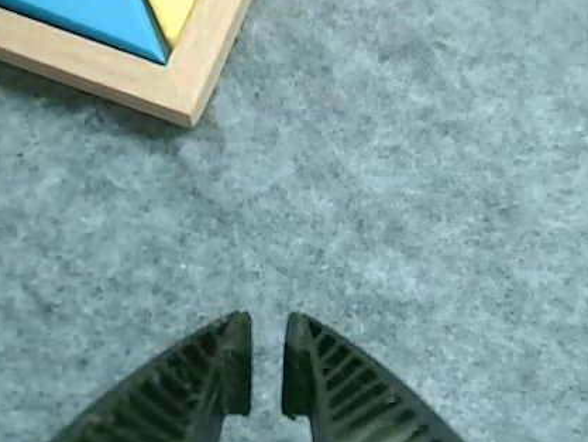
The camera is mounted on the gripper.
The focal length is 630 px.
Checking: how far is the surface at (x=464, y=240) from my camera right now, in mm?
150mm.
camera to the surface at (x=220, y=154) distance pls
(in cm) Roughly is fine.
Estimated at 15cm.
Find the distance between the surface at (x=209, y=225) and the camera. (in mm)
The depth is 148mm.
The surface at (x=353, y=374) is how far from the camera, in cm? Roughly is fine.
The surface at (x=353, y=374) sits about 10cm away.
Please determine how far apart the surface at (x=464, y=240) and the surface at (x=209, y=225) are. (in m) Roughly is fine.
It comes to 0.06m.
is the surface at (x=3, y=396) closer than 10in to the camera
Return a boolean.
true
